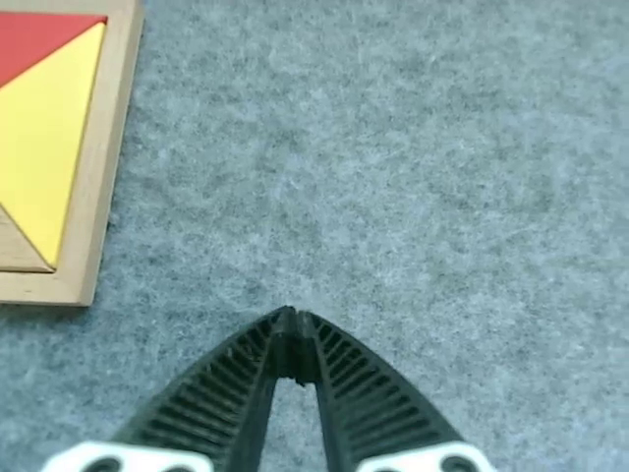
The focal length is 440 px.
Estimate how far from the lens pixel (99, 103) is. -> 0.157 meters
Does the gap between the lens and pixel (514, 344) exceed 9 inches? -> no
